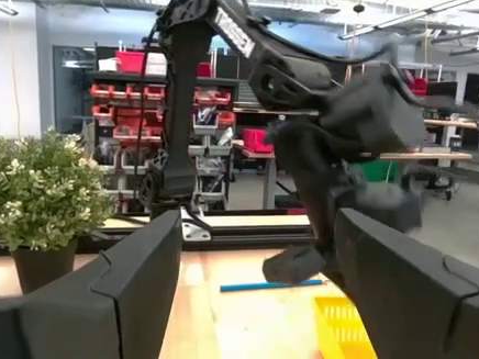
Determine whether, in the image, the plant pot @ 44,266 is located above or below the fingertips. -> In the image, the plant pot @ 44,266 is below the fingertips.
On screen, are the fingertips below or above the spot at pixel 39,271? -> In the picture, the fingertips are above the spot at pixel 39,271.
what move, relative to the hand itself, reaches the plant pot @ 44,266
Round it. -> The fingertips will meet the plant pot @ 44,266 after a gripper-frame move of 0.24m left, 0.23m down and 0.28m forward.
